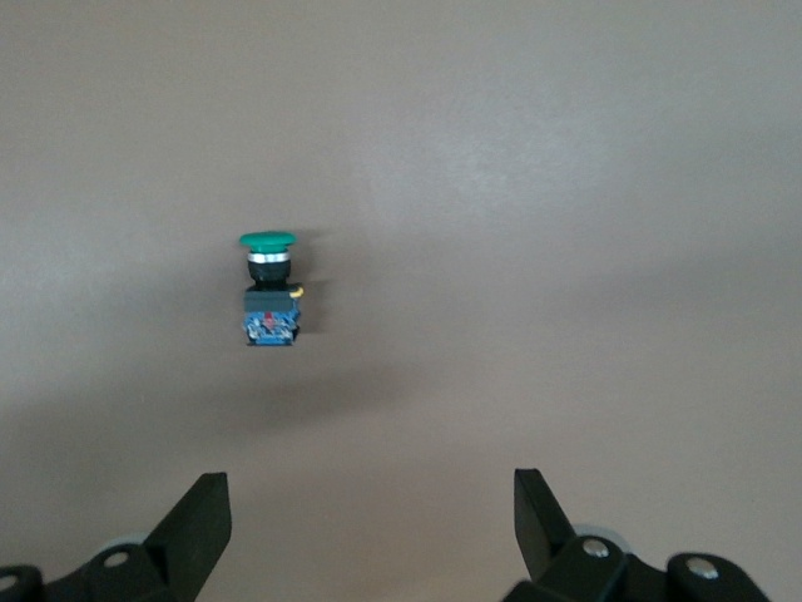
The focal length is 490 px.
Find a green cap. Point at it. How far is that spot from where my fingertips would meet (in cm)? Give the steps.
Where the fingertips would meet: at (372, 479), depth ≈ 16.4 cm
Green cap: at (268, 243), depth ≈ 32.9 cm
Forward = object depth - fingertip depth = 32.9 - 16.4 = 16.5 cm
Right of the fingertips ≈ -8.1 cm
Down from the fingertips ≈ -10.0 cm
Straight-line distance = sqrt(forward^2 + right^2 + down^2) = sqrt(16.5^2 + (-8.1)^2 + (-10.0)^2) = 20.9 cm
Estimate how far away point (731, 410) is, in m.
0.39
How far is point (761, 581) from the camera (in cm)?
41.5
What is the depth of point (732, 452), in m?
0.39
